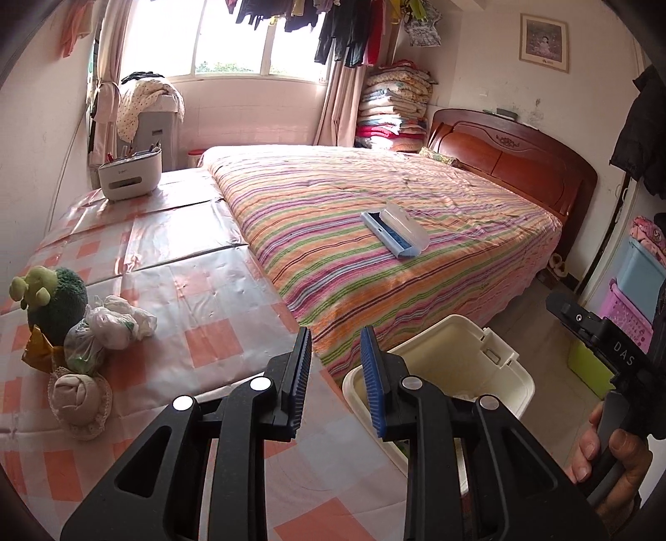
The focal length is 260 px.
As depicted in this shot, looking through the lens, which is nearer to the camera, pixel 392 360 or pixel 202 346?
pixel 392 360

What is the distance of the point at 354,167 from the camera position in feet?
3.443

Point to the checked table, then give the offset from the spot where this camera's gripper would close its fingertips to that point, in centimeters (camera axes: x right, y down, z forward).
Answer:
(175, 291), offset (-21.8, -1.0, 17.3)

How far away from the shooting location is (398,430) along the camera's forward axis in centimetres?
6.3

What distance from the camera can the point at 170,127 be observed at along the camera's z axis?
143.3cm

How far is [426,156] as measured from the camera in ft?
6.661

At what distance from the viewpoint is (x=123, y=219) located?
0.450m

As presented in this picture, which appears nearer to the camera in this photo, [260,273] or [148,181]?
[260,273]

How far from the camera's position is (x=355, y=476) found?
0.159m

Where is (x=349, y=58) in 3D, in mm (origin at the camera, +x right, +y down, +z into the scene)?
(156, -2140, 1881)

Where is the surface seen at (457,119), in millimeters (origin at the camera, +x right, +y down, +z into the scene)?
(1211, -1519, 1967)

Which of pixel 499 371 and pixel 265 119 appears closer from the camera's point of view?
pixel 499 371

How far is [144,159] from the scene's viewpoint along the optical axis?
51.2 centimetres

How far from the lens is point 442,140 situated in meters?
2.116

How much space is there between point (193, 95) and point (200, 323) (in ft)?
8.547

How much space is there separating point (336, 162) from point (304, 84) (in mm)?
2019

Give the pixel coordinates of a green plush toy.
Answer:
(54, 300)

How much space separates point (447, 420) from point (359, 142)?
2.995m

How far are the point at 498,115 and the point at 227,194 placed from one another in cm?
232.0
